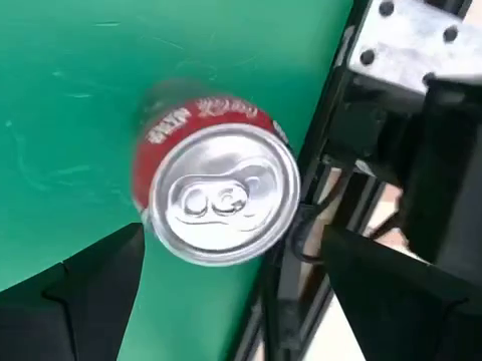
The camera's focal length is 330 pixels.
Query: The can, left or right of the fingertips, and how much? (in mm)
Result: Best guess: 7 millimeters to the left.
